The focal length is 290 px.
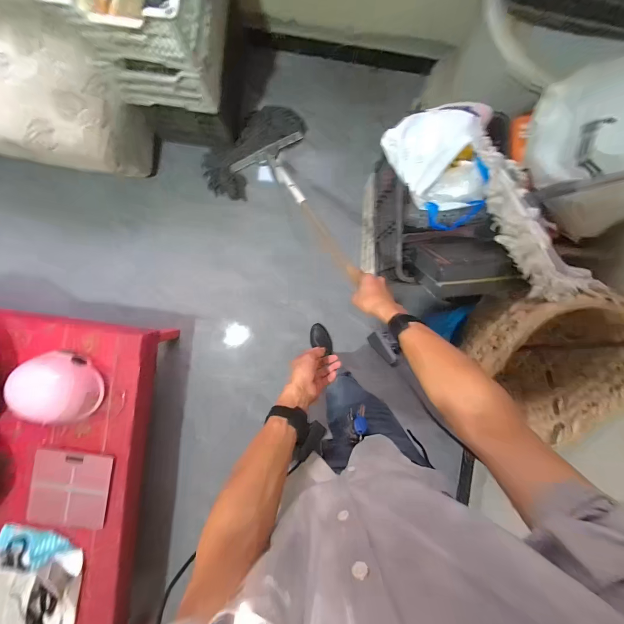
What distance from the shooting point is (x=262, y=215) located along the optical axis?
1.474m

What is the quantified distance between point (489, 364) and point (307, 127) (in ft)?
4.855

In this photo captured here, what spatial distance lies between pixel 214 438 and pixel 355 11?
2.077 metres

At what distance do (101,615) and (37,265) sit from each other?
159.0cm

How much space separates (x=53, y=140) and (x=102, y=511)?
137.9 cm

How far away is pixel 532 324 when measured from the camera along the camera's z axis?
712 millimetres

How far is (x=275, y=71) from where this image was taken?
1385 millimetres

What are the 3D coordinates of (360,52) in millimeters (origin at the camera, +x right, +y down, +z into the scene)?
(221, -1189, 1307)

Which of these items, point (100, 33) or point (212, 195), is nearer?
point (100, 33)

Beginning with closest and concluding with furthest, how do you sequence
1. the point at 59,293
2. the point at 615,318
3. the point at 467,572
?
the point at 467,572 → the point at 615,318 → the point at 59,293

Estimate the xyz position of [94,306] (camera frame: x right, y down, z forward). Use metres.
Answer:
(-1.186, -0.030, 1.557)

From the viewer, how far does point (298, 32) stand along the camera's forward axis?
4.188 feet

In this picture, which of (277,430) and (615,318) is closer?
(277,430)

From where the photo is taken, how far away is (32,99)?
1058 mm

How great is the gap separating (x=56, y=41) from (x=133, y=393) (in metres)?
1.237

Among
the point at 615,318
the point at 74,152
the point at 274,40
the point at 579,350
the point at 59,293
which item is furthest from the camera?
the point at 59,293

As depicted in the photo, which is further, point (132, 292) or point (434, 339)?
point (132, 292)

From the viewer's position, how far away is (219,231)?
1533mm

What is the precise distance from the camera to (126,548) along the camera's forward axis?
3.698 feet

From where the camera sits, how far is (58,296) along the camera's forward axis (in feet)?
5.005

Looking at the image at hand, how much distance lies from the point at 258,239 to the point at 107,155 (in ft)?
2.297

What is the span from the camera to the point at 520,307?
2.475 feet

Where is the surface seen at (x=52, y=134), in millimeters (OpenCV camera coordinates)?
(-944, -647, 1037)
